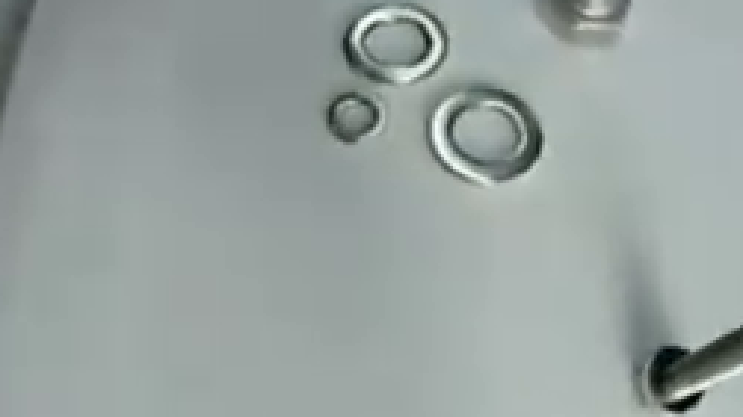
<question>What depth would a depth sensor at the camera report for the small washer near (383, 16)?
[A] 21 cm [B] 39 cm</question>
<answer>A</answer>
<question>the small washer near (383, 16), width
[A] 7 cm [B] 4 cm</question>
<answer>B</answer>
